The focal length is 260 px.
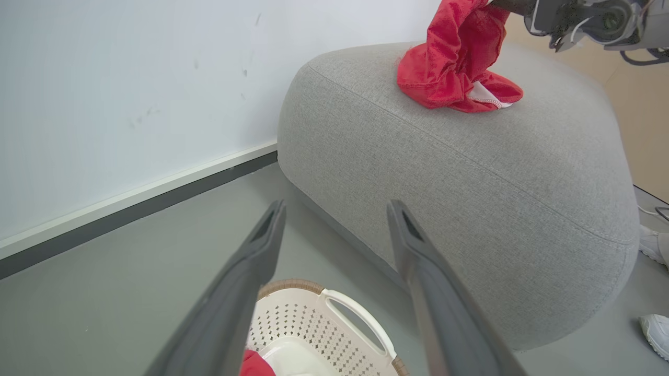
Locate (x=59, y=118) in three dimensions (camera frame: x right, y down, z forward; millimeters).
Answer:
(-373, -110, 318)

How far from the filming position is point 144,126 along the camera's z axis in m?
0.405

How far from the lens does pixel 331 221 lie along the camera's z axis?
48.5 cm

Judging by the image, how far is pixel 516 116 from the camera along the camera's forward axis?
345 millimetres

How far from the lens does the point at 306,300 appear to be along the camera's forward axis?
13.35 inches

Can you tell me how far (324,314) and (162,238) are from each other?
0.353 metres

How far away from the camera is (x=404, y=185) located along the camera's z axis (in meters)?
0.342

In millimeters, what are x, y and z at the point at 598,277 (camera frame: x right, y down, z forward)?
(290, 86, 262)

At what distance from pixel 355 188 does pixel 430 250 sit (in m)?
0.306

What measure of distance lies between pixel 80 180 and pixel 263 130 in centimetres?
34.9

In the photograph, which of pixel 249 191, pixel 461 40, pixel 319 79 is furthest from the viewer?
pixel 249 191

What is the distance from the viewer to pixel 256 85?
518 millimetres

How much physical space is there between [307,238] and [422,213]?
28.4cm

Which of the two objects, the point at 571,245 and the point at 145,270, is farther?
the point at 145,270

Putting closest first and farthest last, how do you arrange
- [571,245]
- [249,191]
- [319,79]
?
[571,245] → [319,79] → [249,191]

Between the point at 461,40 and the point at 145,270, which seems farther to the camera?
the point at 145,270

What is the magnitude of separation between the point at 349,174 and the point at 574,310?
328 mm

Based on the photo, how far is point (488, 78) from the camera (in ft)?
1.159

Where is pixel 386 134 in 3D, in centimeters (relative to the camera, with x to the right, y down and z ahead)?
(7.0, -8.8, 34.5)

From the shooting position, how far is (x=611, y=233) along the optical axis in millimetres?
260

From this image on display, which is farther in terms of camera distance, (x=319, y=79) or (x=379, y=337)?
(x=319, y=79)

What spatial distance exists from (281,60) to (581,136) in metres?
0.542

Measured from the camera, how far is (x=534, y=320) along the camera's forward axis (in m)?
0.302
